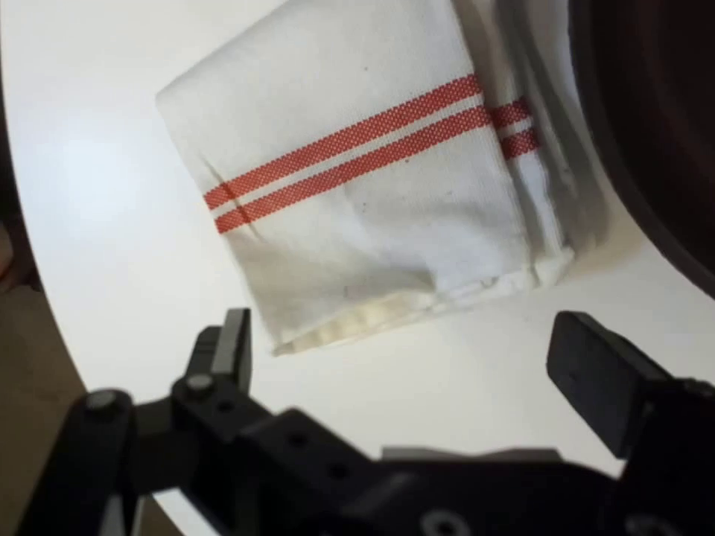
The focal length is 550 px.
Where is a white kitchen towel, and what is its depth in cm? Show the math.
Pixel: (342, 138)
Edges: (206, 201), (529, 112)
Span in pixels = √((529 − 206)² + (201 − 112)²) = 335 px
Physical span ≈ 16.0 cm
Depth = focal length × physical span / span in pixels = 550 × 16.0 / 335 = 26.3 cm
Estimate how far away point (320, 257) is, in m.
0.280
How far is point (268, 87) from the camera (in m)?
0.258
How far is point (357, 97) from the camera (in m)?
0.246
